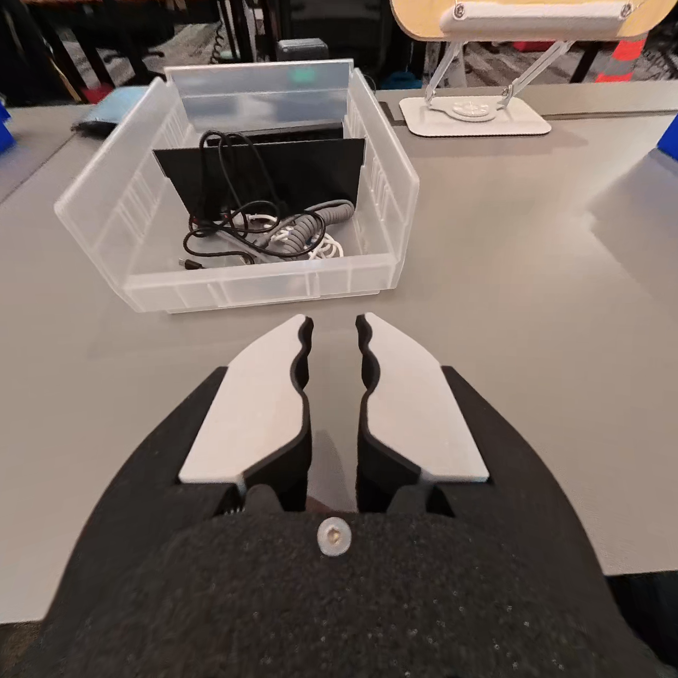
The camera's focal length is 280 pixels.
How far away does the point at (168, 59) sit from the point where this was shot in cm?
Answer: ~301.0 cm
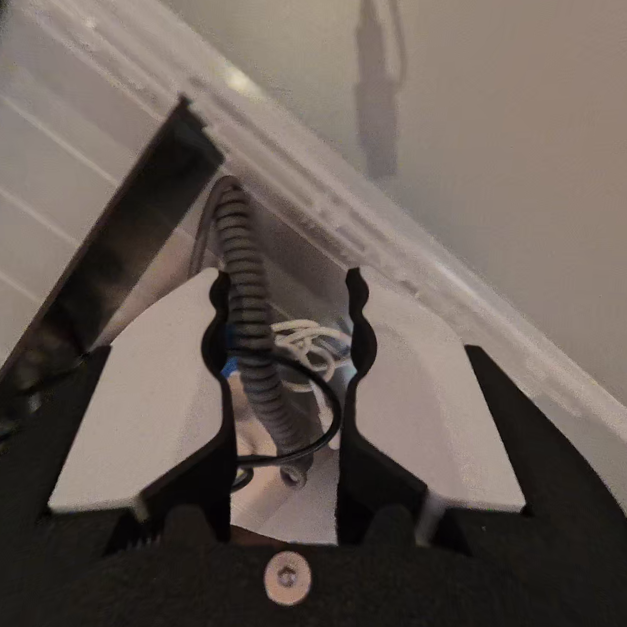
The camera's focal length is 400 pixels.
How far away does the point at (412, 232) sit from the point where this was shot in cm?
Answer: ~8.4 cm
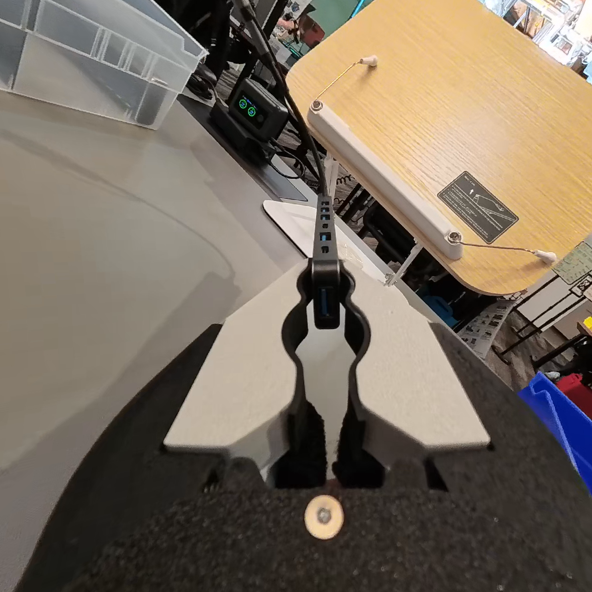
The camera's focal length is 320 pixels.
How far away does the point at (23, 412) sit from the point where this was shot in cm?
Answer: ~13.8 cm
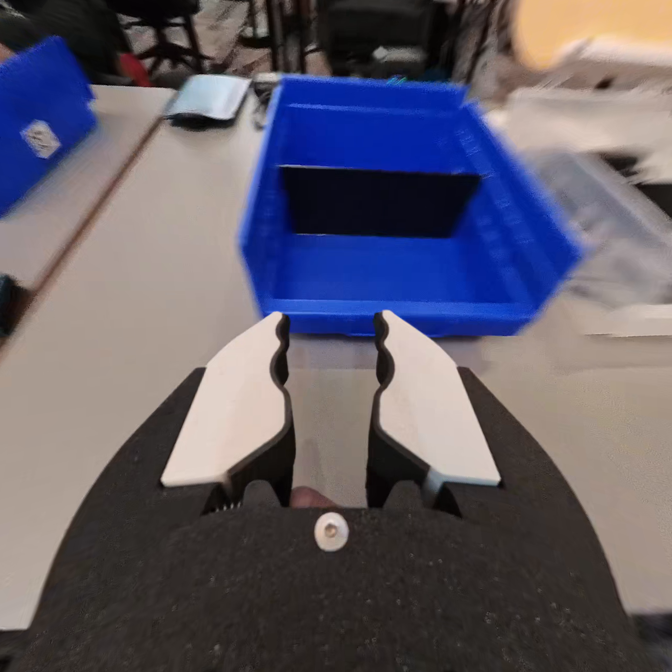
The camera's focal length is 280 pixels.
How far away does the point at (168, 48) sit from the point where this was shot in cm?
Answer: ~212.7 cm
